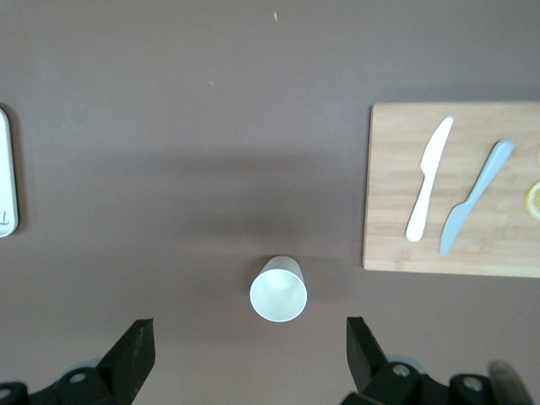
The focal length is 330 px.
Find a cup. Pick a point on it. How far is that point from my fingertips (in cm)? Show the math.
Where the fingertips would meet: pixel (250, 322), depth ≈ 16.4 cm
Cup: pixel (278, 293), depth ≈ 48.7 cm
Forward = object depth − fingertip depth = 48.7 − 16.4 = 32.3 cm
Right of the fingertips ≈ 2.1 cm
Down from the fingertips ≈ 7.4 cm
Total distance = √(forward² + right² + down²) = √(32.3² + 2.1² + 7.4²) = 33.2 cm
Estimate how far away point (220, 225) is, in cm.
50.9
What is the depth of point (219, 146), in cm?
48.6
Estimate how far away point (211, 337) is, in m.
0.548
